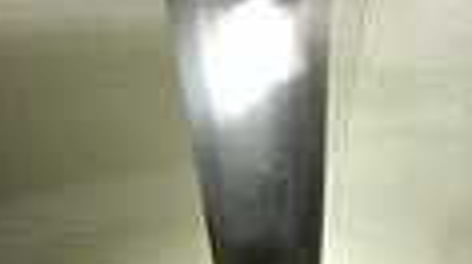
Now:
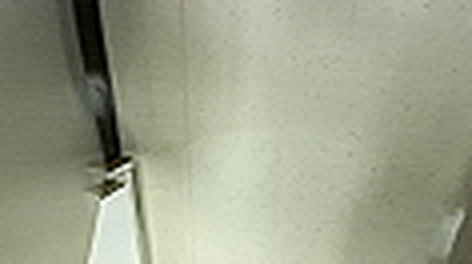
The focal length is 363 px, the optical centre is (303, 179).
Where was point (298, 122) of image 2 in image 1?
[402, 135]
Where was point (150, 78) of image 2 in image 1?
hidden
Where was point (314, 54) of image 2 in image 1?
[427, 72]
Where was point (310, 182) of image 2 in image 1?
[407, 192]
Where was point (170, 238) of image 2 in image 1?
hidden
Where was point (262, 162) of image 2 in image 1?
[361, 169]
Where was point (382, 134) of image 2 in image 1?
out of view
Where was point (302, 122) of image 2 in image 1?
[407, 135]
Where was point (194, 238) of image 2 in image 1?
hidden
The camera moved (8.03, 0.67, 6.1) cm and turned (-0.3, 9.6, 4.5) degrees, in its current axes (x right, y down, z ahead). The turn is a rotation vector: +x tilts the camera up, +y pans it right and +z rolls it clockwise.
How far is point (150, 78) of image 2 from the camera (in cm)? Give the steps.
Match in image 1: hidden, so can't triangulate
Depth ≈ 77.6 cm
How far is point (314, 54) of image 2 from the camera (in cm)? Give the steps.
Match in image 1: (427, 72)
Lens distortion: small
Corrected for the turn = (427, 72) rotated by (0.3, -9.6, -4.5) degrees = (354, 67)
Disparity in x = 354 - 314 = 40 px
Pixels from centre = 354 - 303 = 51 px
Depth = (focal length * move right - pixels from centre * move ahead) / disparity = (363 * 8.03 - 51 * 6.1) / 40 = (2914.89 - 311.1) / 40 = 2603.79 / 40 = 65.1 cm
